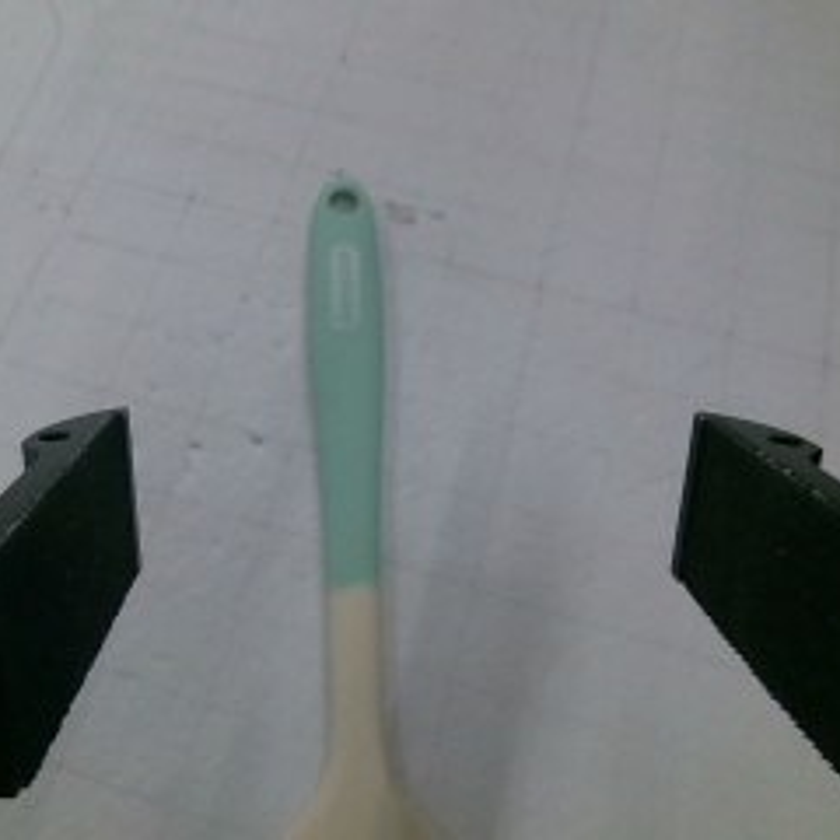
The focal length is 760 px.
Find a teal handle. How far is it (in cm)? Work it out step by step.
Pixel: (344, 288)
Opposite edges: (313, 385), (379, 385)
Size in pixels = 379 - 313 = 66 px
True size ≈ 1.6 cm
Depth = focal length · true size / size in pixels = 760 · 1.6 / 66 = 18.4 cm
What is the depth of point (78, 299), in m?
0.193
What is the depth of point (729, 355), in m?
0.188
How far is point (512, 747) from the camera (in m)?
0.154
